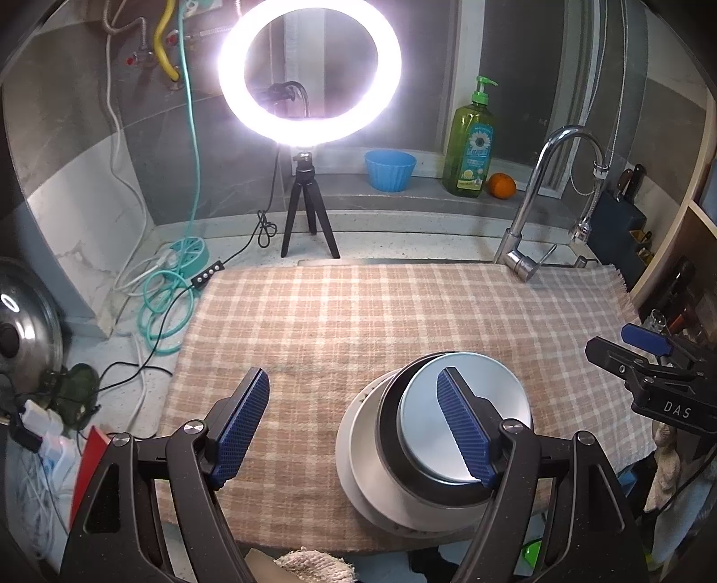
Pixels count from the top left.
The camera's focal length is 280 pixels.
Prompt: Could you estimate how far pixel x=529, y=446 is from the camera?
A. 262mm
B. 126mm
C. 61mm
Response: C

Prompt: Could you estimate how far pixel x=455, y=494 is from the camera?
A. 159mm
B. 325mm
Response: A

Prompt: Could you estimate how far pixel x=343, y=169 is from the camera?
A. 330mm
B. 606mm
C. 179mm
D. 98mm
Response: B

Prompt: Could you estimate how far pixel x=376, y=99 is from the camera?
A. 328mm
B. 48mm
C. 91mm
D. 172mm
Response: A

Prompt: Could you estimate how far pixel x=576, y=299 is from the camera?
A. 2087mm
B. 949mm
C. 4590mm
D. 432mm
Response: D

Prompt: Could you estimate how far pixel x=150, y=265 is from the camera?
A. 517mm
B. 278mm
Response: A

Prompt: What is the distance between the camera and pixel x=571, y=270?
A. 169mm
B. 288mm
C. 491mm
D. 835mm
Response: C

